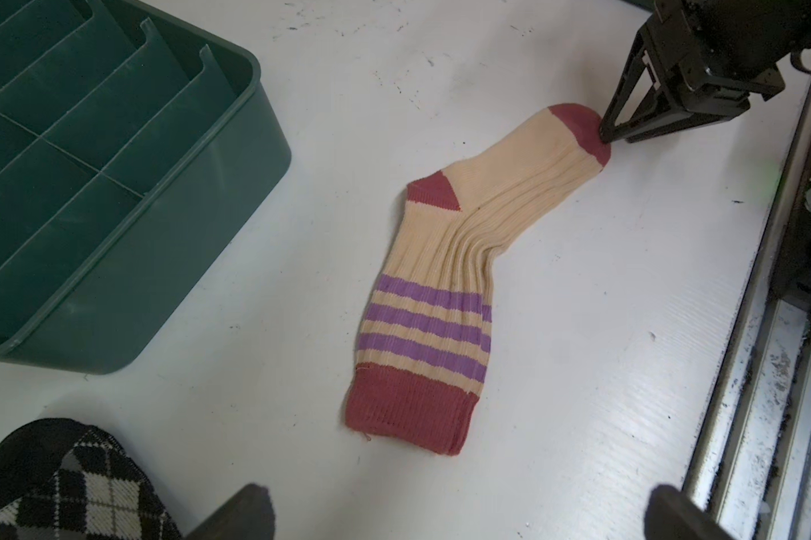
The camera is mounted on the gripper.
between the beige sock at [448, 256] and the green divided tray at [151, 279], the one farther from the fingertips is the green divided tray.
Decreasing the gripper's distance from the black-grey-white argyle sock at [74, 517] requires a lateral move to the left.
Sliding the beige sock at [448, 256] over to the black-grey-white argyle sock at [74, 517] would move it in the image in this vertical direction: down.
